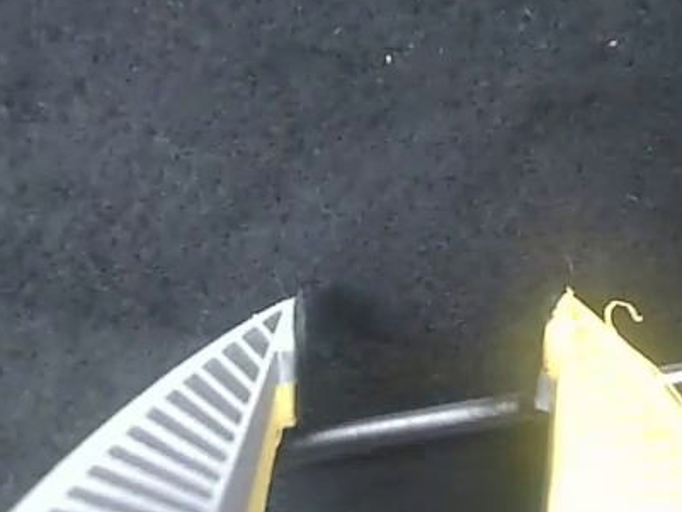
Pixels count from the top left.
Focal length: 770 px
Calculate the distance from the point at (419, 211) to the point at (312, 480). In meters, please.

0.048m.

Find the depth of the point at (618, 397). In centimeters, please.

9.7cm.

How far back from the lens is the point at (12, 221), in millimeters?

128mm.

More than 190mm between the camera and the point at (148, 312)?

No.

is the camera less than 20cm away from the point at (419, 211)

Yes.

